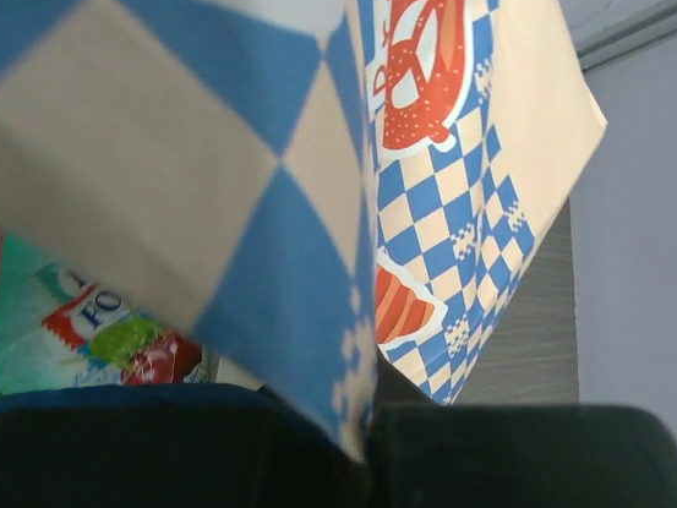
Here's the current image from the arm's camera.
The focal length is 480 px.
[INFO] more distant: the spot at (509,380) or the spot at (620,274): the spot at (620,274)
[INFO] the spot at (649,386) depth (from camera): 47.1 centimeters
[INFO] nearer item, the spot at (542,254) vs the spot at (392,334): the spot at (392,334)
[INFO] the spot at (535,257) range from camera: 47.1 centimeters
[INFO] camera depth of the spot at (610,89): 53.2 centimeters
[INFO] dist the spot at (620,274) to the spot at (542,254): 10.0 centimeters
